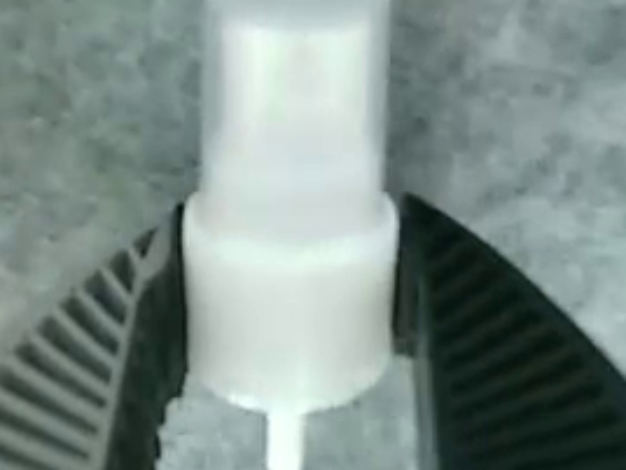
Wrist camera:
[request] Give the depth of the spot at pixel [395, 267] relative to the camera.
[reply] Around 0.121 m.
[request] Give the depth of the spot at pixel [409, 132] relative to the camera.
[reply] Around 0.121 m.
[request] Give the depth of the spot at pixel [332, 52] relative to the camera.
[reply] Around 0.101 m.
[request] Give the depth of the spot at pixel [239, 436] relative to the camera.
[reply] Around 0.146 m.
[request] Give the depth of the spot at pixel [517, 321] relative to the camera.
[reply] Around 0.105 m.
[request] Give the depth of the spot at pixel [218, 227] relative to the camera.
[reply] Around 0.114 m.
